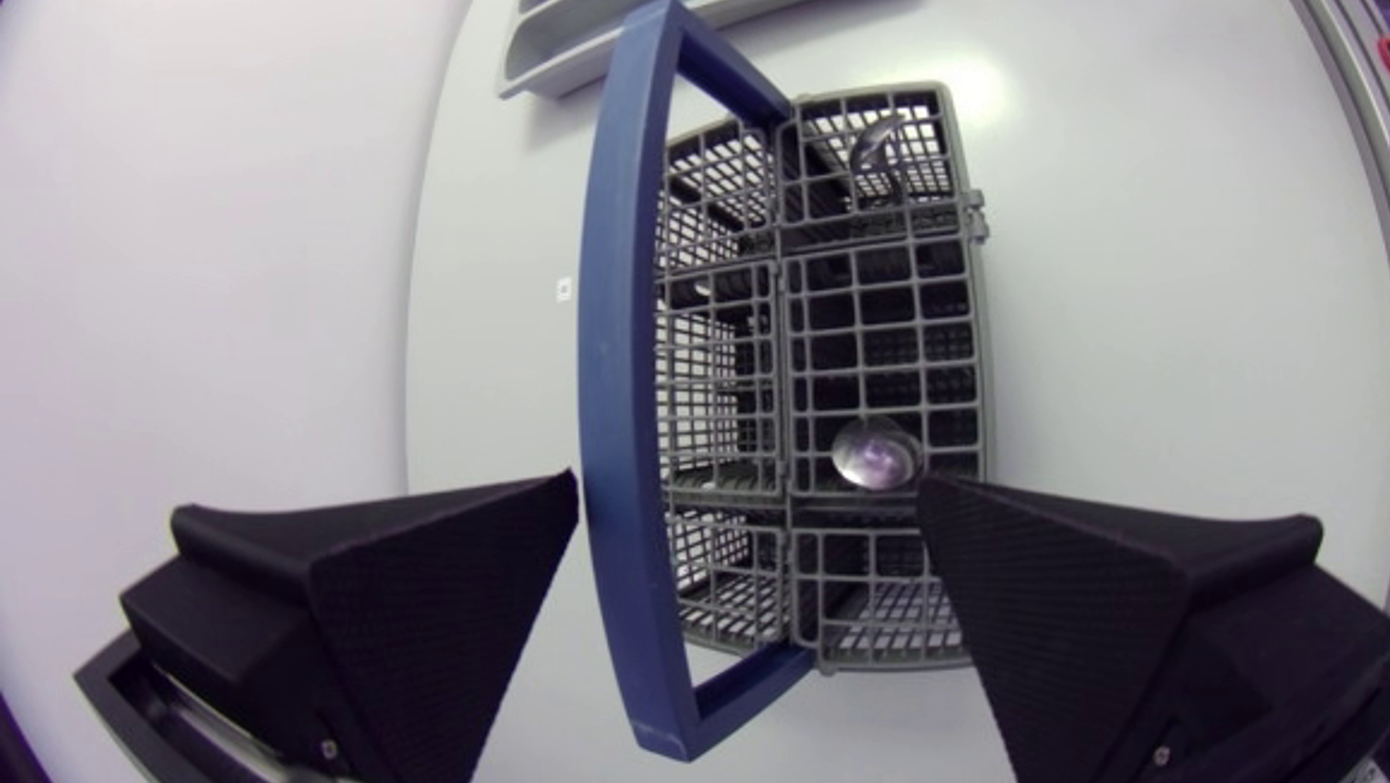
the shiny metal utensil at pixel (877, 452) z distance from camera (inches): 6.8
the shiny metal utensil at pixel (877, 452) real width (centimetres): 2.9
